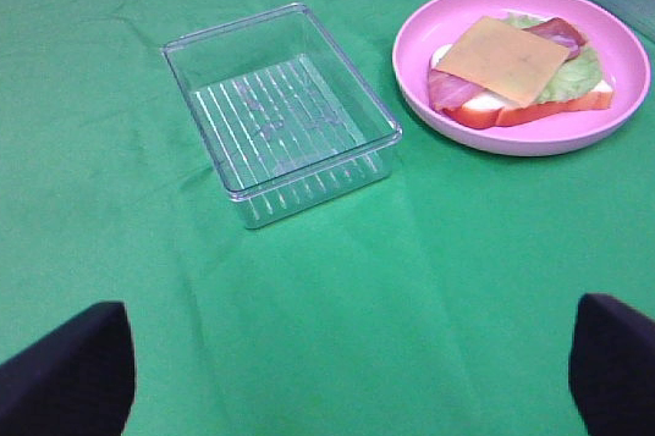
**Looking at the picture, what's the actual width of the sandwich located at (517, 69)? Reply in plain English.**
The sandwich located at (517, 69): about 14.5 cm.

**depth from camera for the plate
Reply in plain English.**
The depth is 56.9 cm.

